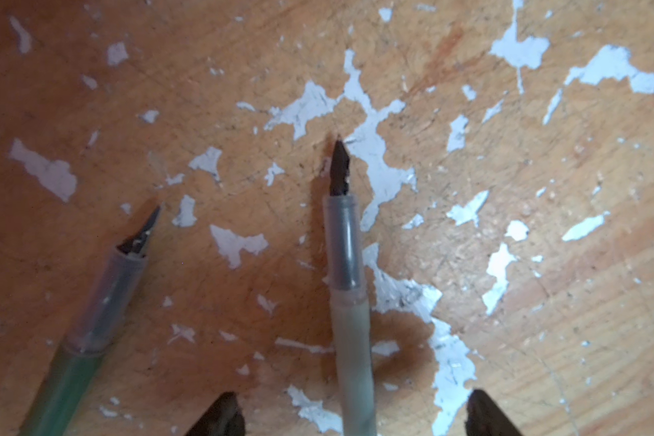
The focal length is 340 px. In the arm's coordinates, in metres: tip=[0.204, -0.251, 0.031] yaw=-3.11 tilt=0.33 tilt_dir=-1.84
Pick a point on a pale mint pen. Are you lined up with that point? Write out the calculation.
Pale mint pen: pixel (354, 344)
Spot straight below the gripper: (344, 389)
Offset right in the picture ≈ 0.003 m
Offset up in the picture ≈ 0.015 m
Picture right, in the arm's axes = (cos(yaw), sin(yaw)) = (cos(-3.11), sin(-3.11)) = (-1.000, -0.032)
Picture up, in the arm's axes = (-sin(yaw), cos(yaw)) = (0.032, -1.000)
Move = offset right × picture right + offset up × picture up = 0.003 × (-1.000, -0.032) + 0.015 × (0.032, -1.000) = (-0.003, -0.015) m
Target = tip + move = (0.204, -0.251) + (-0.003, -0.015) = (0.201, -0.266) m
Length of the move = √((-0.003)² + (-0.015)²) = 0.015 m
Lined up (within 0.02 m)? 0.015 < 0.02, so yes
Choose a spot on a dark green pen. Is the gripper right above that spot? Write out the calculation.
Dark green pen: pixel (70, 369)
Spot straight below the gripper: (344, 389)
Offset right in the picture ≈ -0.078 m
Offset up in the picture ≈ 0.011 m
Picture right, in the arm's axes = (cos(yaw), sin(yaw)) = (cos(-3.11), sin(-3.11)) = (-1.000, -0.032)
Picture up, in the arm's axes = (-sin(yaw), cos(yaw)) = (0.032, -1.000)
Move = offset right × picture right + offset up × picture up = -0.078 × (-1.000, -0.032) + 0.011 × (0.032, -1.000) = (0.078, -0.009) m
Target = tip + move = (0.204, -0.251) + (0.078, -0.009) = (0.282, -0.260) m
Length of the move = √(0.078² + (-0.009)²) = 0.079 m
Lined up (within 0.02 m)? 0.079 ≥ 0.02, so no
